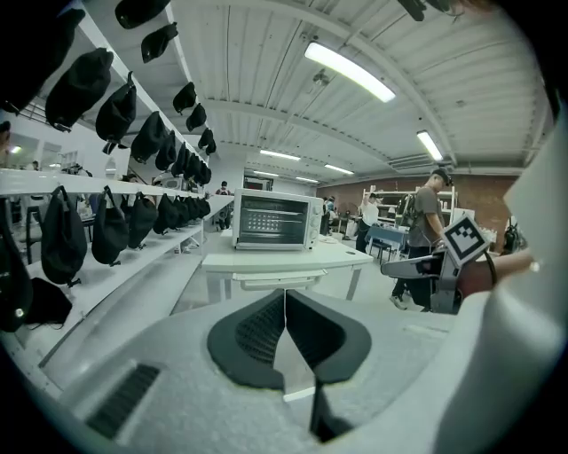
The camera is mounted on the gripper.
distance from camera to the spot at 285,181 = 5.129m
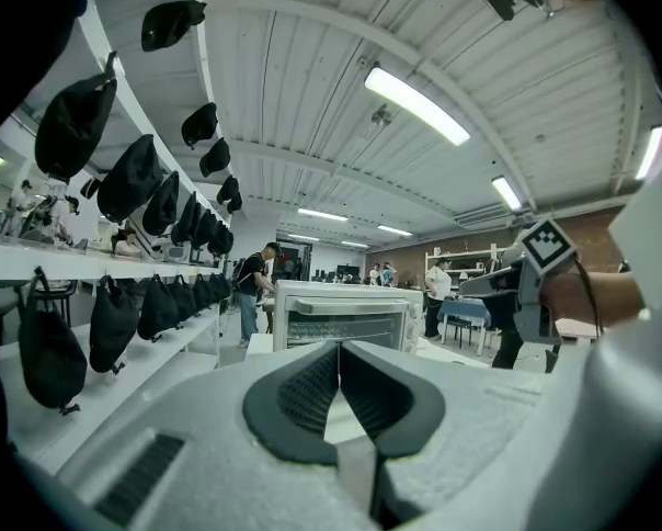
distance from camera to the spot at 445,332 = 2.424m
